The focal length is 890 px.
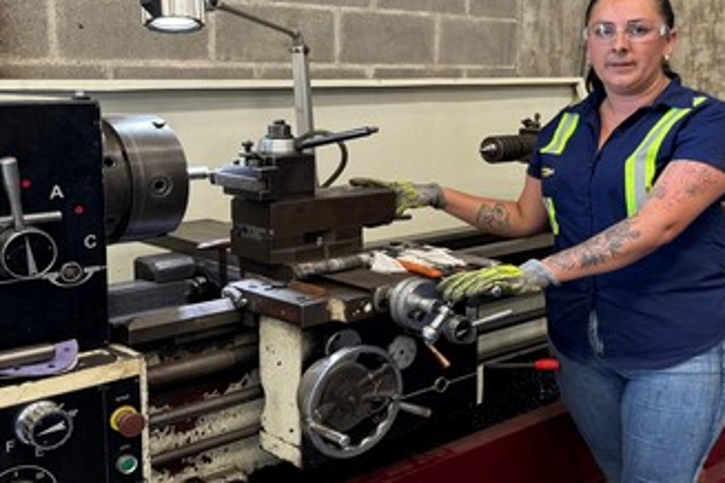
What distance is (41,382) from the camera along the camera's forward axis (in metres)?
0.93

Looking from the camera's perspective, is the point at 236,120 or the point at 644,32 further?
the point at 236,120

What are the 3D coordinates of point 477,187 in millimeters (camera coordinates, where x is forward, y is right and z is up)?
(2416, 318, 150)

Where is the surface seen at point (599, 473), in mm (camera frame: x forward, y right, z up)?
(1771, 470, -456)

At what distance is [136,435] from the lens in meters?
1.01

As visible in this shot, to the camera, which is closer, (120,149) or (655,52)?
(120,149)

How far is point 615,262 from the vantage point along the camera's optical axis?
4.20 feet

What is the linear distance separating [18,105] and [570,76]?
2.08 meters

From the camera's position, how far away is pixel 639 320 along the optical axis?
4.51 feet

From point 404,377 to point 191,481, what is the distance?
0.33m

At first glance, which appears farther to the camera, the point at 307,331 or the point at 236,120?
the point at 236,120

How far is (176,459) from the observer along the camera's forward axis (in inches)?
48.4

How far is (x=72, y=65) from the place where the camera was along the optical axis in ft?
5.96

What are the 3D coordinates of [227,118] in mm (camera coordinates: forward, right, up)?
(1930, -293, 269)

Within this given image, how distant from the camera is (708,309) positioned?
1.38 m

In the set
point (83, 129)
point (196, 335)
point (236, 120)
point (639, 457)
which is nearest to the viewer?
point (83, 129)

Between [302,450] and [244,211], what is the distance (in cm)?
37

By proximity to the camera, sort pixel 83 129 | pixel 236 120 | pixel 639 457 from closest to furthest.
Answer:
pixel 83 129, pixel 639 457, pixel 236 120

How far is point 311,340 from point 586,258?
1.37 ft

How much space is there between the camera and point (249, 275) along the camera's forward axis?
1355 mm

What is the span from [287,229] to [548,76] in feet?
5.18

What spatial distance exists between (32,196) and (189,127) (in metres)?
0.96

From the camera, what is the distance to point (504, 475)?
153 centimetres
